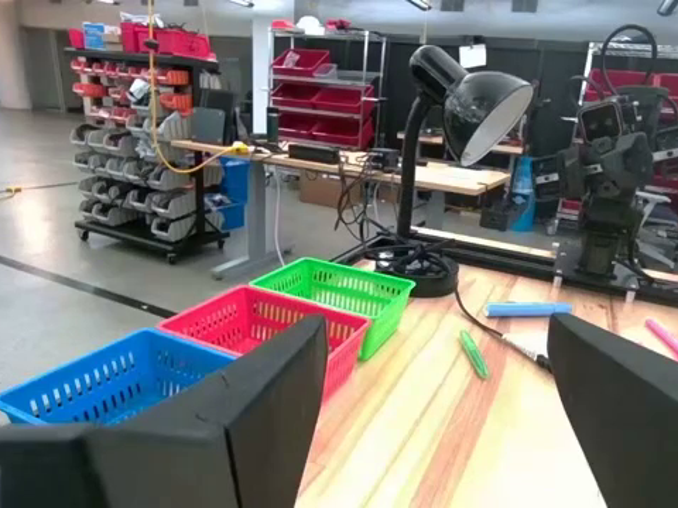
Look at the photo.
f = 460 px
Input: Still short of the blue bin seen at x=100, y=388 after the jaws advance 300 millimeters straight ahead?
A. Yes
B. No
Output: B
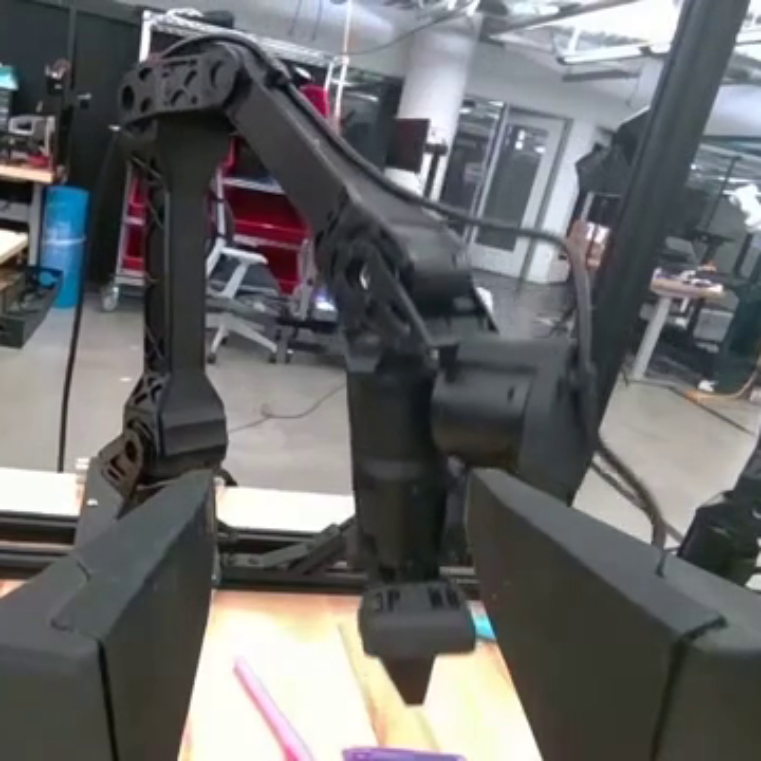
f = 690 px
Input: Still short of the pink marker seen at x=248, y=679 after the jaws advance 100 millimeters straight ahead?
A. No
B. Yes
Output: B
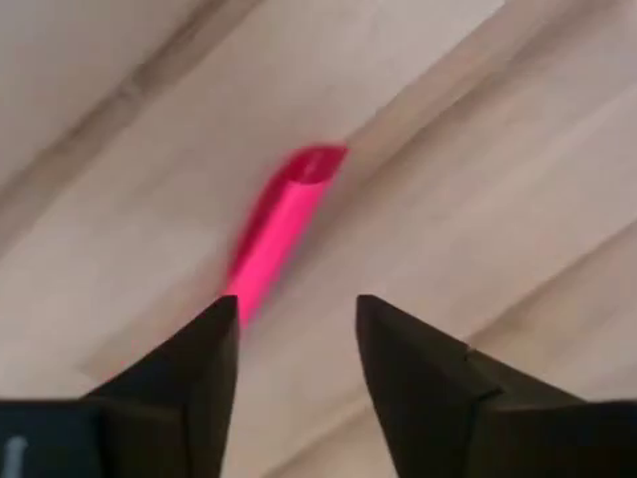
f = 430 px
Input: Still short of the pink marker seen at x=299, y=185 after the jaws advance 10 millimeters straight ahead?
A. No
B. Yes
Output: B
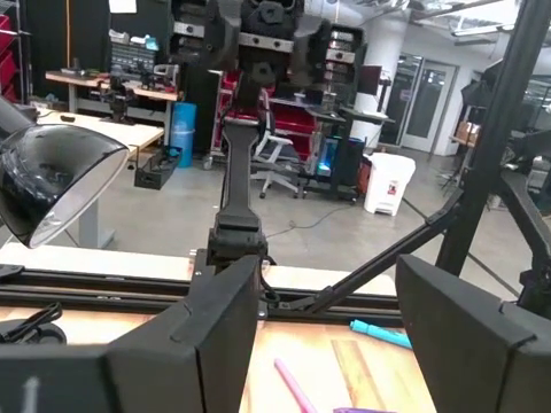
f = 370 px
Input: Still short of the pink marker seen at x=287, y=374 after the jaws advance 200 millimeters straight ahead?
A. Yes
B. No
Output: A
